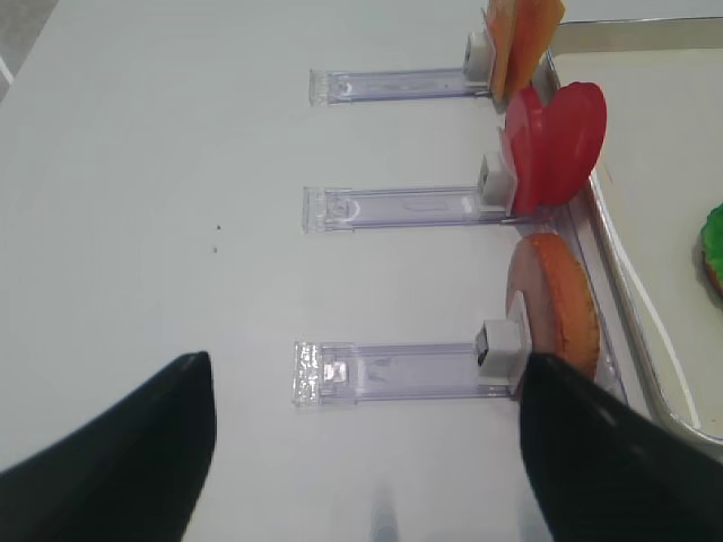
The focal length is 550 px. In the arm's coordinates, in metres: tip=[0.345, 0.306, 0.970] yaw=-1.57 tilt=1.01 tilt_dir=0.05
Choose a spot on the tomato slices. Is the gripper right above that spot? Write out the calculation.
Tomato slices: pixel (556, 145)
Where the gripper would land: (394, 533)
Error right in the picture ~ 0.113 m
Error up in the picture ~ 0.209 m
Picture right, in the arm's axes = (cos(yaw), sin(yaw)) = (cos(-1.57), sin(-1.57)) = (0.001, -1.000)
Picture up, in the arm's axes = (-sin(yaw), cos(yaw)) = (1.000, 0.001)
Move = error right * picture right + error up * picture up = 0.113 * (0.001, -1.000) + 0.209 * (1.000, 0.001) = (0.209, -0.113) m
Goal = tip + move = (0.345, 0.306) + (0.209, -0.113) = (0.554, 0.193) m
Length of the move = sqrt(0.209**2 + (-0.113)**2) = 0.238 m
Lined up (within 0.02 m)? 0.238 >= 0.02, so no
